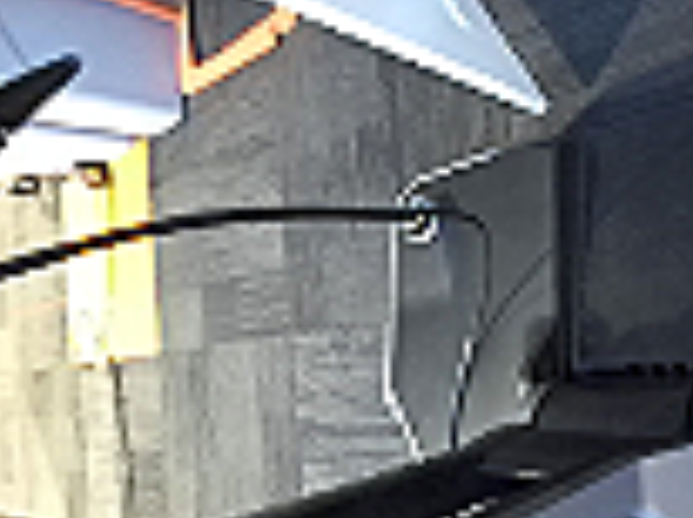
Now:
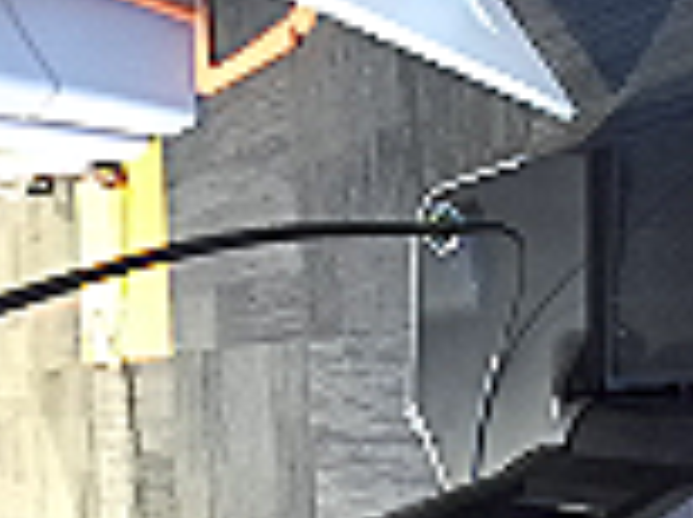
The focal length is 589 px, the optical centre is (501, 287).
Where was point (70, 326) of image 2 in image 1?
[57, 326]
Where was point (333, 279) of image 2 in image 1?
[318, 275]
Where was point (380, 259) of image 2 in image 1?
[362, 254]
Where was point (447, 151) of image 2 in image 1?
[425, 147]
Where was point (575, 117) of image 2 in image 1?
[548, 111]
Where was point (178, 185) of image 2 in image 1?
[161, 184]
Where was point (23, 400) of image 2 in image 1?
[10, 400]
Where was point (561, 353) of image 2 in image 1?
[529, 339]
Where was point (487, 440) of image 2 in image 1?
[460, 426]
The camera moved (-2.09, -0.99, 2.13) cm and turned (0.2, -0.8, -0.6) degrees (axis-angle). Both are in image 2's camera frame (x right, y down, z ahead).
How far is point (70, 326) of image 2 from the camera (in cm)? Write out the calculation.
Match in image 1: (57, 326)
Lens distortion: small
Corrected for the turn = (57, 326) rotated by (-0.2, 0.8, 0.6) degrees = (69, 323)
Disparity in y = 323 - 326 = -3 px, too small to triangulate
Depth by eye ≈ 200.0 cm
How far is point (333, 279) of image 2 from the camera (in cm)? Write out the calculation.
Match in image 1: (318, 275)
Lens distortion: small
Corrected for the turn = (318, 275) rotated by (-0.2, 0.8, 0.6) degrees = (327, 275)
Disparity in x = 327 - 333 = -6 px, too small to triangulate
Depth by eye ≈ 118.5 cm
